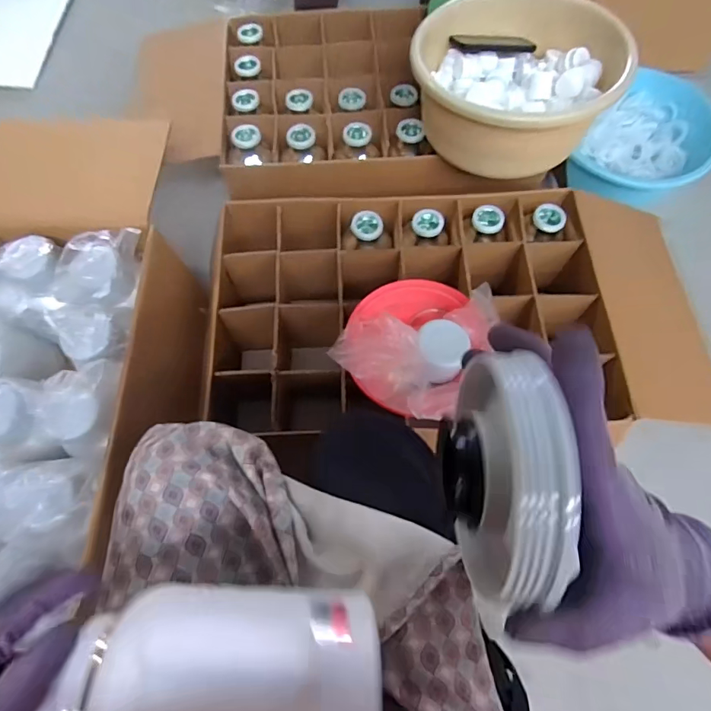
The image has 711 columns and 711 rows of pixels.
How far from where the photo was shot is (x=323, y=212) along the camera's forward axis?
92.8 cm

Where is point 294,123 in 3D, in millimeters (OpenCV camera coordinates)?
(-126, -478, 939)

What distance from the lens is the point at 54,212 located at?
3.339 ft

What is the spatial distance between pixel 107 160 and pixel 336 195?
52.8 centimetres

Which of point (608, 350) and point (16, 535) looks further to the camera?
point (608, 350)

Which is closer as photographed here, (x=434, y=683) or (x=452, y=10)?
(x=434, y=683)

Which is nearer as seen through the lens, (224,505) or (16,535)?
(224,505)

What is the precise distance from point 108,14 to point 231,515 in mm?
1672

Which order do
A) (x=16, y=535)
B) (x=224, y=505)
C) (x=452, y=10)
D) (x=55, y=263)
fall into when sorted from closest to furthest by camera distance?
(x=224, y=505), (x=16, y=535), (x=55, y=263), (x=452, y=10)

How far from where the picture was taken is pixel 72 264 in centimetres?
74.6

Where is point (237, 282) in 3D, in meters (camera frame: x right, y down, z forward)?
(-0.249, -0.153, 0.953)

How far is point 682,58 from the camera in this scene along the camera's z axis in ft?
4.069

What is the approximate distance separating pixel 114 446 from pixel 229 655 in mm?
464

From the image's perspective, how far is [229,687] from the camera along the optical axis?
277 mm

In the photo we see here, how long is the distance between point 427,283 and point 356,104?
0.498 meters

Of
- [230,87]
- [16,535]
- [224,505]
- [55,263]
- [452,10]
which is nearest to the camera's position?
[224,505]

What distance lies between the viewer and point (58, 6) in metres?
1.403

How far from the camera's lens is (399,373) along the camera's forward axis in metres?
0.635

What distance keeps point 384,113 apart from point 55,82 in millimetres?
1129

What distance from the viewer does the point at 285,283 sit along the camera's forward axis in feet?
3.093

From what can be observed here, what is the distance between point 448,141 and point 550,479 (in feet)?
2.674

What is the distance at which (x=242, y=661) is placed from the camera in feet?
0.928

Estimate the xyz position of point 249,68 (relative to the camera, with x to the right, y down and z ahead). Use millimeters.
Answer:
(-244, -656, 1038)
